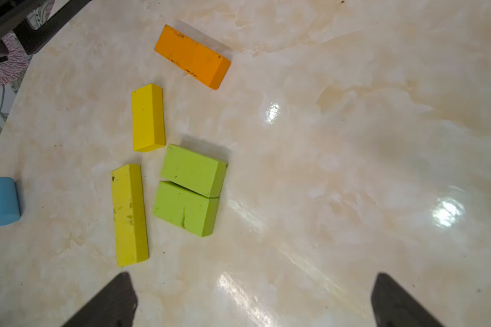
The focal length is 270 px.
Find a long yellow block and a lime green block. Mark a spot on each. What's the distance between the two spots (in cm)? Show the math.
Long yellow block: at (148, 96), depth: about 26.9 cm
Lime green block: at (182, 208), depth: about 22.9 cm
Difference across the image: about 10.7 cm
Depth difference = 26.9 - 22.9 = 4.0 cm
Total distance = sqrt(difference across the image^2 + depth difference^2) = sqrt(10.7^2 + 4.0^2) = 11.4 cm
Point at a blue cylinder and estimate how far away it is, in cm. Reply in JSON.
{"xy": [0, 188], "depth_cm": 36.7}
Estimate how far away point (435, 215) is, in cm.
16.0
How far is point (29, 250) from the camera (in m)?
0.349
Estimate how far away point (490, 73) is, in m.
0.159
